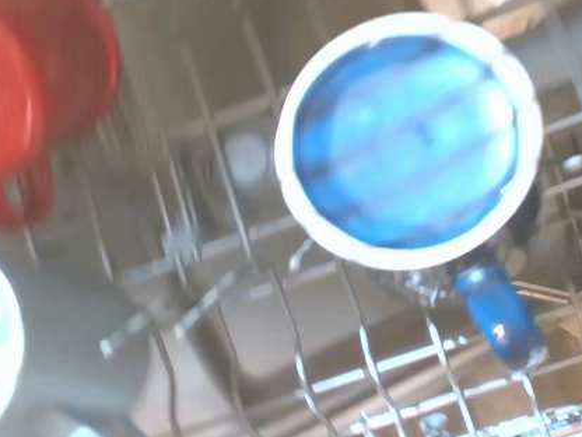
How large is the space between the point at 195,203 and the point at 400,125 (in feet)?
0.478

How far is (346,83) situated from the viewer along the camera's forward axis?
0.281 meters

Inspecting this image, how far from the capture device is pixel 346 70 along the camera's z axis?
282mm

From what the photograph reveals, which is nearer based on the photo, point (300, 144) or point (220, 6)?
point (300, 144)

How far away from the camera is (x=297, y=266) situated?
409 mm

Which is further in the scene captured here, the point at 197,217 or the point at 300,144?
the point at 197,217

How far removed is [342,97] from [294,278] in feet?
0.494

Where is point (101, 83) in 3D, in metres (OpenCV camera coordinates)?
(-0.083, -0.060, 0.380)

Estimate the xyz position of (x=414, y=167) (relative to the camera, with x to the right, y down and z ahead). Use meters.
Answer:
(0.040, -0.017, 0.268)

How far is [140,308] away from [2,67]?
0.116m

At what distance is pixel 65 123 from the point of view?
0.355m

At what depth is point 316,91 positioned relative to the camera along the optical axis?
282mm

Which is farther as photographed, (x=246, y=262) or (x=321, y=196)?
(x=246, y=262)

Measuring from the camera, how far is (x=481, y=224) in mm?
253

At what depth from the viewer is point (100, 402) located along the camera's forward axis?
321mm

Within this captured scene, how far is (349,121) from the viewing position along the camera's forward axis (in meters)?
0.278

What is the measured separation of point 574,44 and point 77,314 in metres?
0.235

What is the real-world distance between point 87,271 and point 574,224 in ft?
0.720

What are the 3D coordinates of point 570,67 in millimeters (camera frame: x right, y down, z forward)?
(122, -66, 361)

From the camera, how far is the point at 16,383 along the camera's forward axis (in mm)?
283
